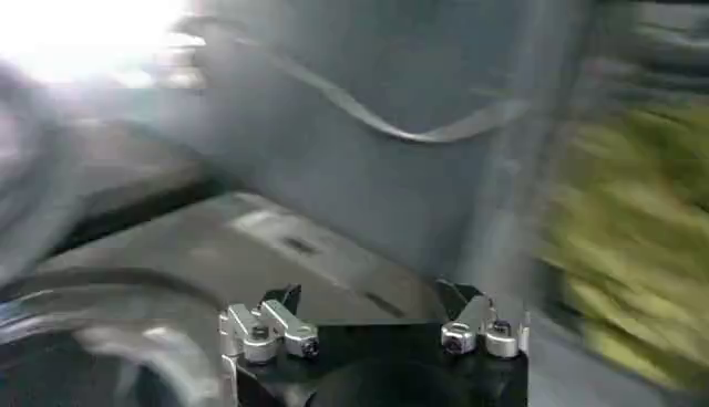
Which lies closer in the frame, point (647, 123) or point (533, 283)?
point (647, 123)

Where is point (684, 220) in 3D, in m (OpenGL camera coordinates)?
(0.333, -0.013, -0.368)

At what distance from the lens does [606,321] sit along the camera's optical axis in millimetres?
450

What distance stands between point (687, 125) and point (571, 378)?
0.325 meters

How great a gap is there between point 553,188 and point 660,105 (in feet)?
0.452

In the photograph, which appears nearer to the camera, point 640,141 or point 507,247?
point 640,141

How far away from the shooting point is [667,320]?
1.311 ft

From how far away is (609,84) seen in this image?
1.330 feet

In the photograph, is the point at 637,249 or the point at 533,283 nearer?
the point at 637,249

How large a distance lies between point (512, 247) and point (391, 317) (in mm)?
242

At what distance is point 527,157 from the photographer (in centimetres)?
49.1

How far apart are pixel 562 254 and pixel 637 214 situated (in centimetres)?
10.7

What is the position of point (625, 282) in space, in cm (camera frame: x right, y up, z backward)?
(30.9, -8.5, -41.6)

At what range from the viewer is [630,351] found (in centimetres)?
44.4

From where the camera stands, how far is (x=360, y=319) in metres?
0.643

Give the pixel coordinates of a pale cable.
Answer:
(366, 116)

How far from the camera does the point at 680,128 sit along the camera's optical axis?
363 mm

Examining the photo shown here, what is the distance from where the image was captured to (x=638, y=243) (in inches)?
15.66
